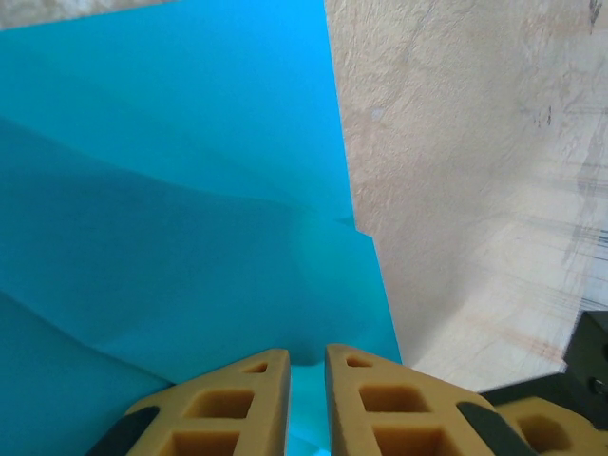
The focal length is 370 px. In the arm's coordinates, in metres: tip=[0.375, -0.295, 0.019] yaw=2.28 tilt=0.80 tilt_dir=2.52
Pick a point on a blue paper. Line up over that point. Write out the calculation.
Blue paper: pixel (180, 239)
Going straight down, the gripper lands at: (295, 355)
Offset right in the picture ≈ -0.028 m
Offset up in the picture ≈ 0.038 m
Picture right, in the arm's axes = (cos(yaw), sin(yaw)) = (cos(2.28), sin(2.28)) = (-0.651, 0.759)
Picture up, in the arm's axes = (-sin(yaw), cos(yaw)) = (-0.759, -0.651)
Move = offset right × picture right + offset up × picture up = -0.028 × (-0.651, 0.759) + 0.038 × (-0.759, -0.651) = (-0.011, -0.046) m
Target = tip + move = (0.375, -0.295) + (-0.011, -0.046) = (0.364, -0.341) m
Distance to move = √((-0.011)² + (-0.046)²) = 0.047 m
Already lined up (within 0.02 m)? 0.047 ≥ 0.02, so no
